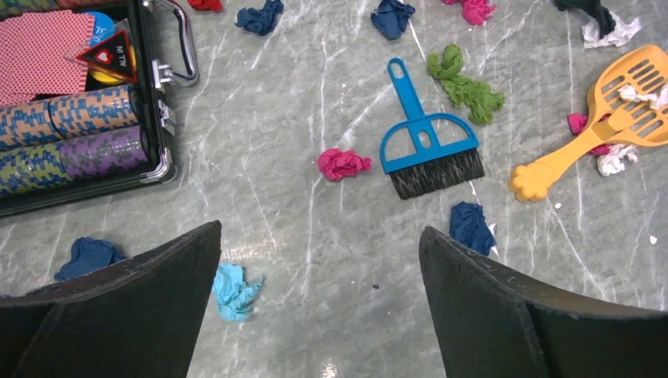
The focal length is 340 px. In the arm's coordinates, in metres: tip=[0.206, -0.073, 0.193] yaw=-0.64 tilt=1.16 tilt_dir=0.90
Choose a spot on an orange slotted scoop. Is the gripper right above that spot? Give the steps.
Orange slotted scoop: at (646, 133)
Where the gripper would land: (310, 260)
Offset right in the image ≈ 0.380 m
Offset up in the image ≈ 0.149 m
Image right, in the arm's axes = (cos(yaw), sin(yaw)) = (cos(-0.64), sin(-0.64)) = (0.802, -0.597)
Image up, in the arm's axes = (-sin(yaw), cos(yaw)) = (0.597, 0.802)
Move = offset right × image right + offset up × image up = 0.380 × (0.802, -0.597) + 0.149 × (0.597, 0.802) = (0.394, -0.107) m
New position = tip + move = (0.206, -0.073) + (0.394, -0.107) = (0.600, -0.180) m
Length of the move = √(0.394² + (-0.107)²) = 0.408 m
Lined up (within 0.02 m)? 0.408 ≥ 0.02, so no
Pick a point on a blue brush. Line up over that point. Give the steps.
Blue brush: at (441, 165)
Where the gripper would land: (310, 260)
Offset right in the image ≈ 0.133 m
Offset up in the image ≈ 0.099 m
Image right, in the arm's axes = (cos(yaw), sin(yaw)) = (cos(-0.64), sin(-0.64)) = (0.802, -0.597)
Image up, in the arm's axes = (-sin(yaw), cos(yaw)) = (0.597, 0.802)
Move = offset right × image right + offset up × image up = 0.133 × (0.802, -0.597) + 0.099 × (0.597, 0.802) = (0.166, 0.000) m
New position = tip + move = (0.206, -0.073) + (0.166, 0.000) = (0.372, -0.073) m
Length of the move = √(0.166² + 0.000²) = 0.166 m
Lined up to begin with (within 0.02 m)? 0.166 ≥ 0.02, so no
